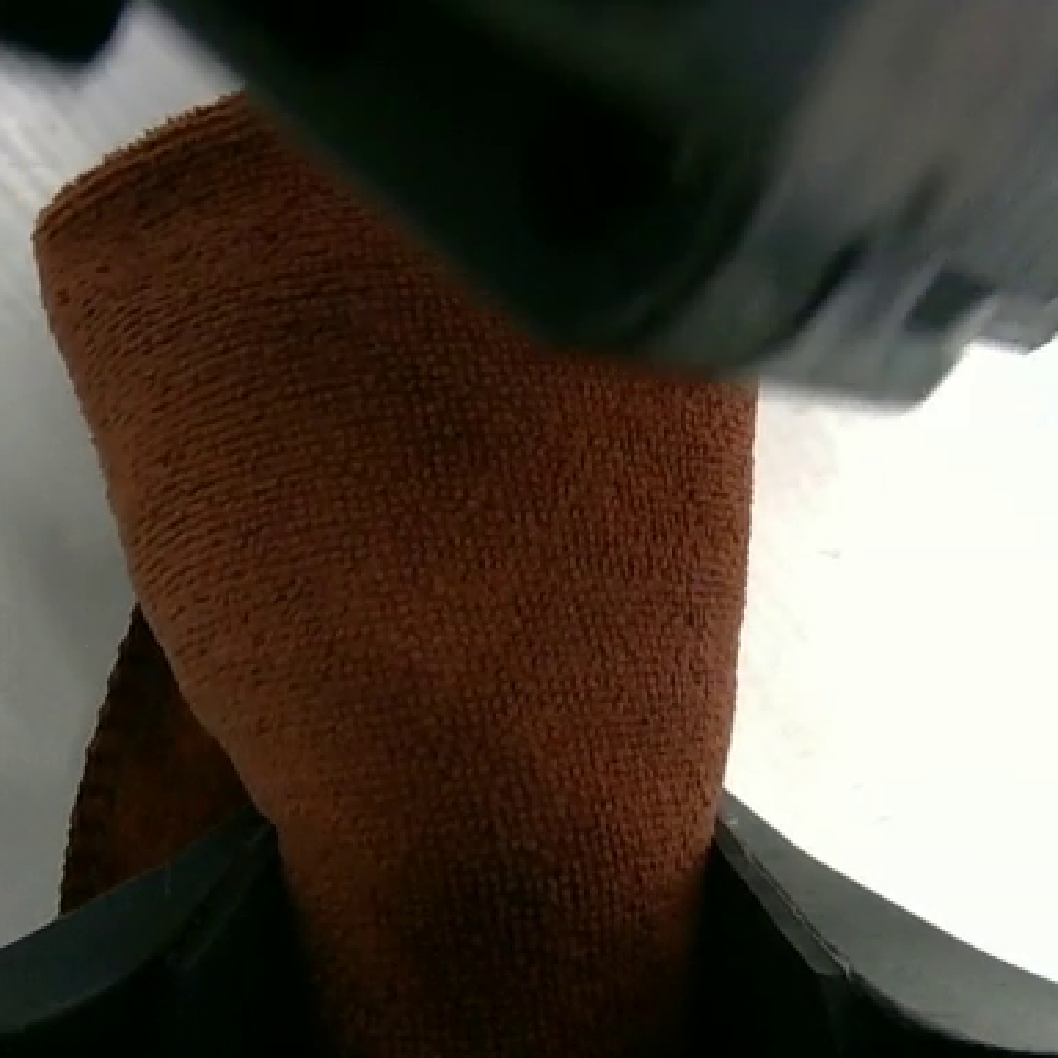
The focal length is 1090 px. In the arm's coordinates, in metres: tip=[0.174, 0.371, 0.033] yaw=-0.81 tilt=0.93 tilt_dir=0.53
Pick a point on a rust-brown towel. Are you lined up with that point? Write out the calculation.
Rust-brown towel: pixel (439, 552)
Where the gripper would land, going straight down: (496, 795)
Offset right in the image ≈ -0.019 m
Offset up in the image ≈ 0.028 m
Image right, in the arm's axes = (cos(yaw), sin(yaw)) = (cos(-0.81), sin(-0.81)) = (0.689, -0.724)
Image up, in the arm's axes = (-sin(yaw), cos(yaw)) = (0.724, 0.689)
Move = offset right × image right + offset up × image up = -0.019 × (0.689, -0.724) + 0.028 × (0.724, 0.689) = (0.007, 0.033) m
New position = tip + move = (0.174, 0.371) + (0.007, 0.033) = (0.181, 0.404) m
Distance to move = √(0.007² + 0.033²) = 0.034 m
Lined up (within 0.02 m)? 0.034 ≥ 0.02, so no
